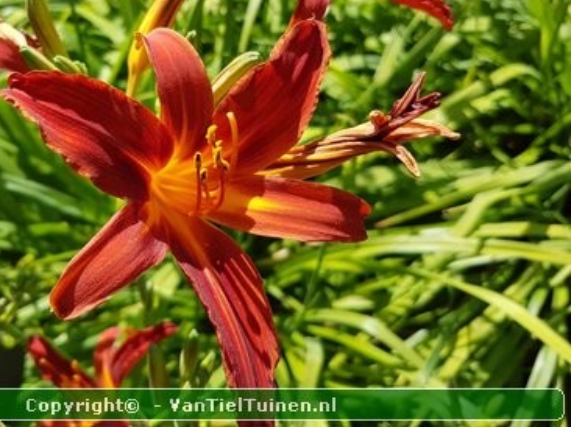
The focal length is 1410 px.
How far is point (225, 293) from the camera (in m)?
0.424
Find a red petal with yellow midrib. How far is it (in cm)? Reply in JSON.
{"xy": [228, 299], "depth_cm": 42.3}
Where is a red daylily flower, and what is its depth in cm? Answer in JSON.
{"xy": [194, 179], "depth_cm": 44.0}
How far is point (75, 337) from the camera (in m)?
0.622
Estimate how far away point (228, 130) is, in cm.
44.0
